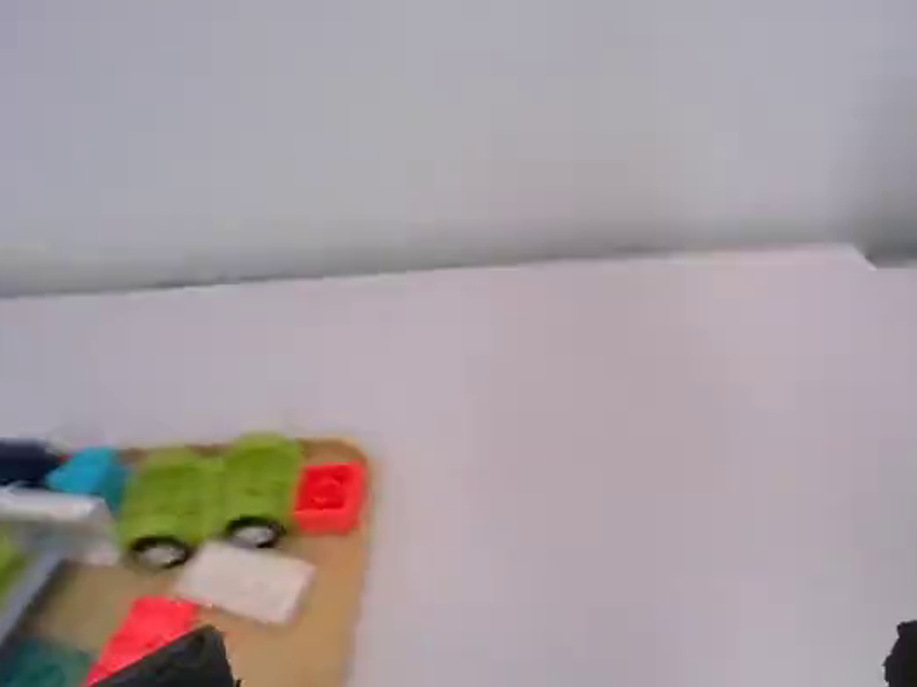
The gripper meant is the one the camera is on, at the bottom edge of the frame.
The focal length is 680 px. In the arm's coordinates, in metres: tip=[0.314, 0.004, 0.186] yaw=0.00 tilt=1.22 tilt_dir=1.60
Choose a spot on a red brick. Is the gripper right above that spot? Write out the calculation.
Red brick: pixel (332, 497)
Going straight down, the gripper lands: below the picture
Error right in the picture ≈ -0.137 m
Error up in the picture ≈ 0.177 m
Picture right, in the arm's axes = (cos(yaw), sin(yaw)) = (cos(0.00), sin(0.00)) = (1.000, 0.000)
Picture up, in the arm's axes = (-sin(yaw), cos(yaw)) = (0.000, 1.000)
Move = error right · picture right + error up · picture up = -0.137 · (1.000, 0.000) + 0.177 · (0.000, 1.000) = (-0.137, 0.177) m
New position = tip + move = (0.314, 0.004) + (-0.137, 0.177) = (0.177, 0.181) m
Length of the move = √((-0.137)² + 0.177²) = 0.224 m
Lined up (within 0.02 m)? 0.224 ≥ 0.02, so no
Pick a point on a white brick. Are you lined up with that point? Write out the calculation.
White brick: pixel (244, 585)
Going straight down, the gripper lands: below the picture
Error right in the picture ≈ -0.176 m
Error up in the picture ≈ 0.132 m
Picture right, in the arm's axes = (cos(yaw), sin(yaw)) = (cos(0.00), sin(0.00)) = (1.000, 0.000)
Picture up, in the arm's axes = (-sin(yaw), cos(yaw)) = (0.000, 1.000)
Move = error right · picture right + error up · picture up = -0.176 · (1.000, 0.000) + 0.132 · (0.000, 1.000) = (-0.176, 0.132) m
New position = tip + move = (0.314, 0.004) + (-0.176, 0.132) = (0.138, 0.136) m
Length of the move = √((-0.176)² + 0.132²) = 0.220 m
Lined up (within 0.02 m)? 0.220 ≥ 0.02, so no
